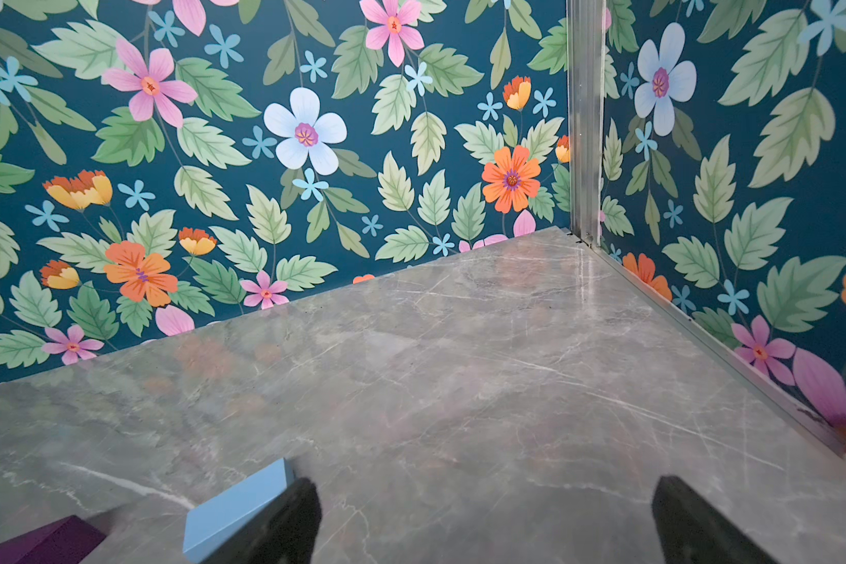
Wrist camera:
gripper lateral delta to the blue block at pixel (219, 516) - 17 cm to the left.
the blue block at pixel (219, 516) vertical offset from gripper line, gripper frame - 13 cm down.
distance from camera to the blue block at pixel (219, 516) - 22 cm.
